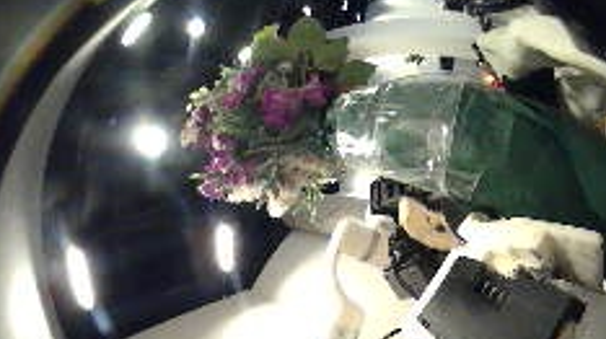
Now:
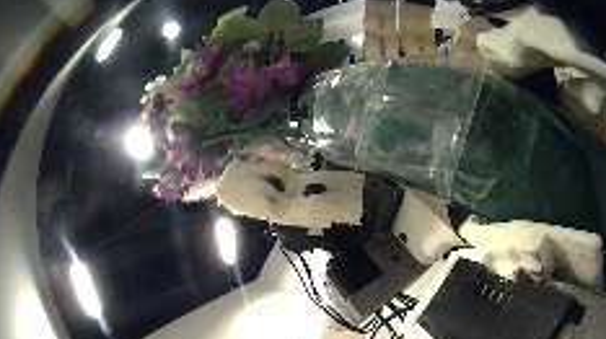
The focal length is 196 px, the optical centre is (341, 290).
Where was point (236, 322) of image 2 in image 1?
[231, 327]
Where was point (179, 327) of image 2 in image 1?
[172, 328]
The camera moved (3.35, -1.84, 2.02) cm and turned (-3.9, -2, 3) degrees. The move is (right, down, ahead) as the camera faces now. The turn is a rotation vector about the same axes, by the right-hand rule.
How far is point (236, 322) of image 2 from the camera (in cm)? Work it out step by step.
In image 1: (231, 327)
Lens distortion: too large to triangulate
Depth by eye ~ 186.1 cm
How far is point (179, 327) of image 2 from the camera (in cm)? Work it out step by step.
In image 1: (172, 328)
Lens distortion: too large to triangulate
Depth by eye ~ 174.6 cm
